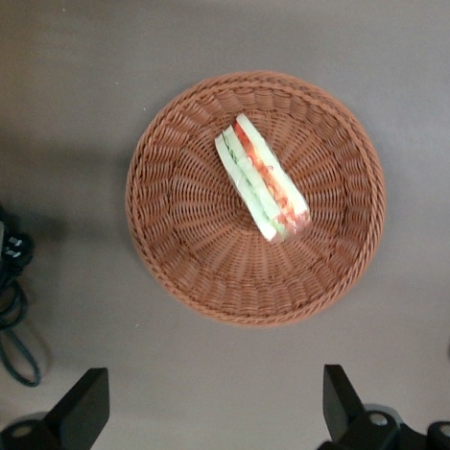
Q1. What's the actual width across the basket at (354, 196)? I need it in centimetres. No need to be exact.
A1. Somewhere near 29 cm.

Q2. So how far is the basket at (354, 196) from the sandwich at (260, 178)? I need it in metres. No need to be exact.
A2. 0.14 m

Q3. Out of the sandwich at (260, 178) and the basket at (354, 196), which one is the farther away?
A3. The basket is further away.

